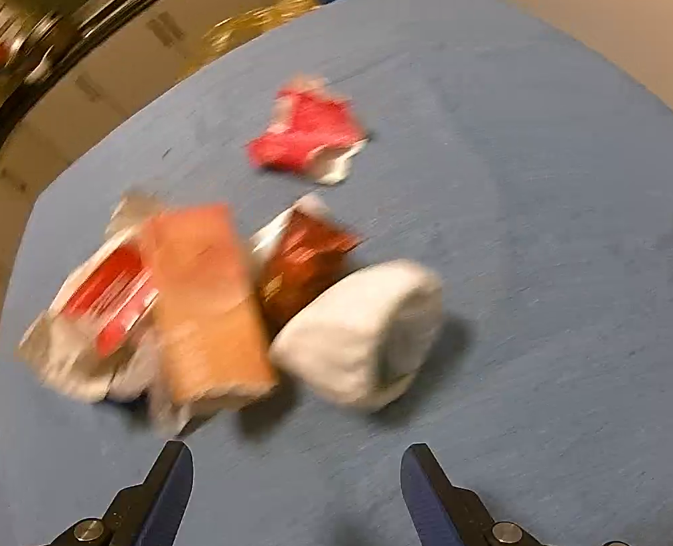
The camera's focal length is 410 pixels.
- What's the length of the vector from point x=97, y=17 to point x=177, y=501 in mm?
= 2187
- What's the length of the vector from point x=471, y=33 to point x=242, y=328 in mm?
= 350
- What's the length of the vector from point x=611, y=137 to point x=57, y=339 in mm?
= 370
